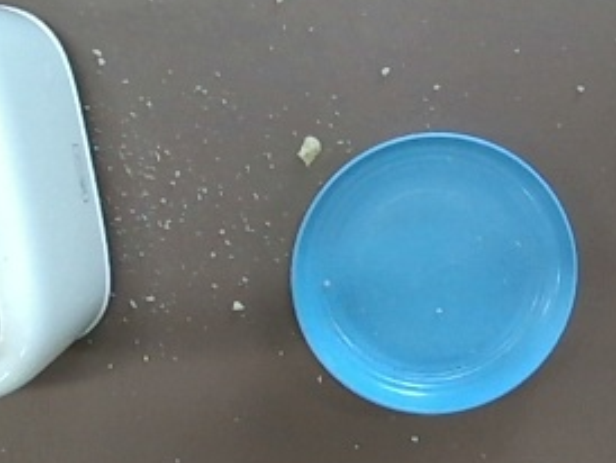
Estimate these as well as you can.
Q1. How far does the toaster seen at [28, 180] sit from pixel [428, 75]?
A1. Roughly 27.8 cm

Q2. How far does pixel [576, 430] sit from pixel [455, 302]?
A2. Roughly 13.8 cm

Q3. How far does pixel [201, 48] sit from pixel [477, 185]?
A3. Roughly 21.2 cm

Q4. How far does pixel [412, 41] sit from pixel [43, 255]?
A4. Roughly 28.4 cm

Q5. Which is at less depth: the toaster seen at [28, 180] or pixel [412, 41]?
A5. The toaster seen at [28, 180]

